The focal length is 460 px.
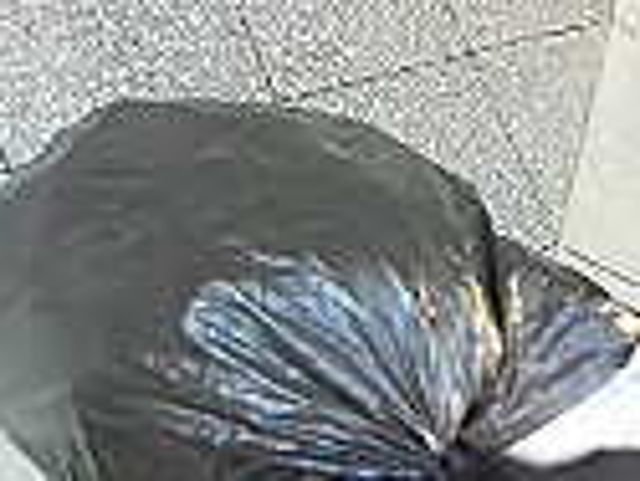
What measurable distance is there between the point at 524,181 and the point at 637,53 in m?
0.671

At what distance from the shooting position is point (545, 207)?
1.168 metres

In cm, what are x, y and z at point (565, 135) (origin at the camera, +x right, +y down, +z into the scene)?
(66.6, -28.5, 123.2)

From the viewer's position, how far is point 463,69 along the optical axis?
1.193 meters

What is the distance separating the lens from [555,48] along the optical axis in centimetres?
128.3

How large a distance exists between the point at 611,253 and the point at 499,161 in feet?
1.290

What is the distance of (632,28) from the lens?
4.646 ft

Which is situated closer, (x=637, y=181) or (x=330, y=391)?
(x=330, y=391)

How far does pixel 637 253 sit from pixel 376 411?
1.367 metres

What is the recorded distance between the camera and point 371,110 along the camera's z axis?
1102 millimetres

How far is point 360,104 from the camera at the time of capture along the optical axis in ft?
3.604

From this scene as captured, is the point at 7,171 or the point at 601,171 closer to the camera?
the point at 7,171

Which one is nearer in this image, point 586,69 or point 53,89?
point 53,89

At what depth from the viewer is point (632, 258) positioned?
47.45 inches

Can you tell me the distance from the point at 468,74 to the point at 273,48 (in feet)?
1.663

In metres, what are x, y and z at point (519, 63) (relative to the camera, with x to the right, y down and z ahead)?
(0.542, -0.480, 1.239)

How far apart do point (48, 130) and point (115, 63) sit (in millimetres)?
193

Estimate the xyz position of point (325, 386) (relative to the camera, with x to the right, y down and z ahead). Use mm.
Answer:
(2, 43, 138)

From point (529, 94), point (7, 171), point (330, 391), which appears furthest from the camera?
point (529, 94)

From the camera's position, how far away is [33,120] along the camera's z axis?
0.913m

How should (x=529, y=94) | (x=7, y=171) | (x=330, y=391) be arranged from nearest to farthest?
(x=330, y=391)
(x=7, y=171)
(x=529, y=94)

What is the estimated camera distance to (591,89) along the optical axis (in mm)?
1288

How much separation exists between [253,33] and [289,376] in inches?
42.05
